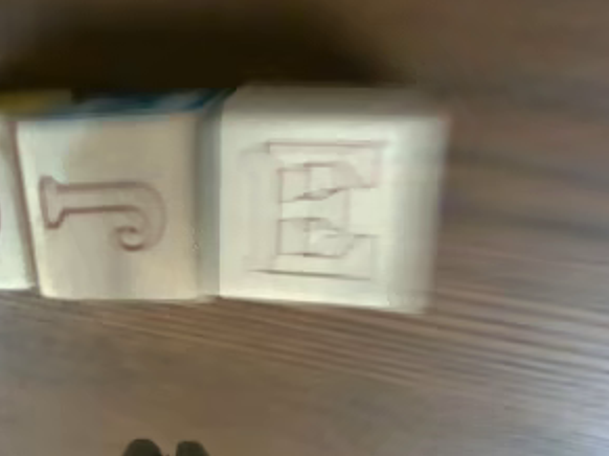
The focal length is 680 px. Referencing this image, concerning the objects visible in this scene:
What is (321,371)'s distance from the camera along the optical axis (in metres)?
0.15

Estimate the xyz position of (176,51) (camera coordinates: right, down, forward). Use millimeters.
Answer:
(-25, -34, 130)

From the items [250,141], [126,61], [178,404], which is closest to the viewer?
[250,141]

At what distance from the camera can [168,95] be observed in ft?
0.43

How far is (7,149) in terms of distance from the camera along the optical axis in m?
0.10

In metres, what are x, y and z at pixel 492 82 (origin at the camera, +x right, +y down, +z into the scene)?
(0.033, -0.026, 0.130)

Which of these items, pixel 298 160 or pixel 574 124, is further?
pixel 574 124

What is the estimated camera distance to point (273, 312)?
0.14 m

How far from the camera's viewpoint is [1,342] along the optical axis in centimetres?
15.0

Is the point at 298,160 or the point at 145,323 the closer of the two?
the point at 298,160

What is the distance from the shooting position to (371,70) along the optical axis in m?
0.13

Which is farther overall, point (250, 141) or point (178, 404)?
point (178, 404)

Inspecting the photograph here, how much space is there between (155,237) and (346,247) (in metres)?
0.03

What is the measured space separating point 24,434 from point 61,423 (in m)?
0.01

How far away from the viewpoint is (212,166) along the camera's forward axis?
101mm

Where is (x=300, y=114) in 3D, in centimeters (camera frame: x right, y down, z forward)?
(-0.1, -1.7, 10.0)

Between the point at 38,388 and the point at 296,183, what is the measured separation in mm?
92

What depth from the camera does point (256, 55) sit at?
0.13m

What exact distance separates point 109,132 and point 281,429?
0.08 m

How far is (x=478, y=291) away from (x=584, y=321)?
0.79 inches

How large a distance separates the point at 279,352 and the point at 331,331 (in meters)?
0.01

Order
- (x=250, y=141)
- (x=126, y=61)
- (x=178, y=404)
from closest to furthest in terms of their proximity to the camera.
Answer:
1. (x=250, y=141)
2. (x=126, y=61)
3. (x=178, y=404)

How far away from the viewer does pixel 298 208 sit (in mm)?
103
